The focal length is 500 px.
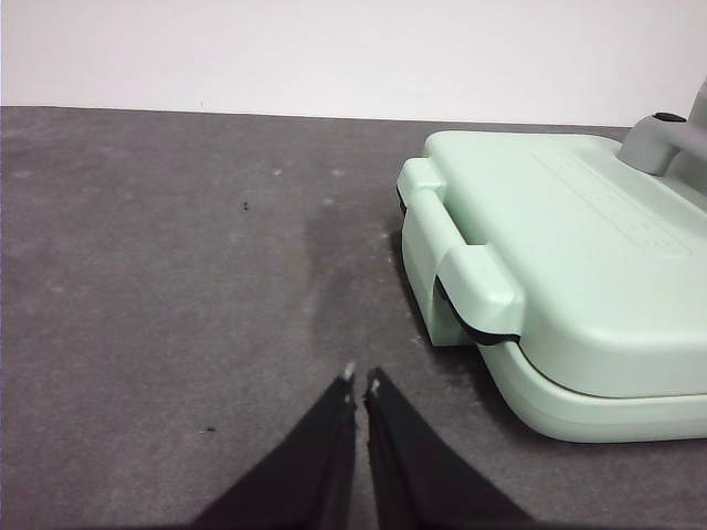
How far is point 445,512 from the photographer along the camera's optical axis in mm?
68

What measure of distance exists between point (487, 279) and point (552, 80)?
58.8 centimetres

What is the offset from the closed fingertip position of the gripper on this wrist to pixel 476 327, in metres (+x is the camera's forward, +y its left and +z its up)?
(0.116, -0.054, 0.000)

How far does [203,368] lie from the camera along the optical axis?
0.286 metres

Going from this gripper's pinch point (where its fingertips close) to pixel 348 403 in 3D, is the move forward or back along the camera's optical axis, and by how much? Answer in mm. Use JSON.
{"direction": "back", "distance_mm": 18}

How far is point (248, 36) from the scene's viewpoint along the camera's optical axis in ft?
2.078

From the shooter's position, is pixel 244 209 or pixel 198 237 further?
pixel 244 209

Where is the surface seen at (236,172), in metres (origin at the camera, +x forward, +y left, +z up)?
(0.518, 0.129, 0.096)

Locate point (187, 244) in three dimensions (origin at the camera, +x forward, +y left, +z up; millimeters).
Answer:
(394, 137, 16)

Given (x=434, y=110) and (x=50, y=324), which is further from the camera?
(x=434, y=110)

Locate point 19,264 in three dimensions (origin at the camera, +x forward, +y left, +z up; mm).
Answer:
(354, 241, 1)

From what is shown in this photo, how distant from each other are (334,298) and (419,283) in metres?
0.064

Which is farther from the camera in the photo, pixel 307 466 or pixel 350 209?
pixel 350 209

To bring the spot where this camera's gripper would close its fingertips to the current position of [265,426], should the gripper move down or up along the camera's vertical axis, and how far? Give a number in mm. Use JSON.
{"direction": "down", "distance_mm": 52}

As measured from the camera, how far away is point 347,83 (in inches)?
26.84

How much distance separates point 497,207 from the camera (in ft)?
0.956

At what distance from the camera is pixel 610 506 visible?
233mm

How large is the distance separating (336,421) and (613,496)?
0.206 meters

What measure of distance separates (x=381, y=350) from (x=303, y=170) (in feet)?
0.935

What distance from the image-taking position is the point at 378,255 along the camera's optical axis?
1.313ft

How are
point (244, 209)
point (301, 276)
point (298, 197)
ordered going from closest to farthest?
point (301, 276)
point (244, 209)
point (298, 197)

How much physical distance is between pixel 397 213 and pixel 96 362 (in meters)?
0.277

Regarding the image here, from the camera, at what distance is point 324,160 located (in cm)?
56.2

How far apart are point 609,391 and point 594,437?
0.034 metres

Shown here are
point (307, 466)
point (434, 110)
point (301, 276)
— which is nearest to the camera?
point (307, 466)

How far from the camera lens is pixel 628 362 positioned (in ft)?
0.676

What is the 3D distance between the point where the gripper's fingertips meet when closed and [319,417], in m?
0.030
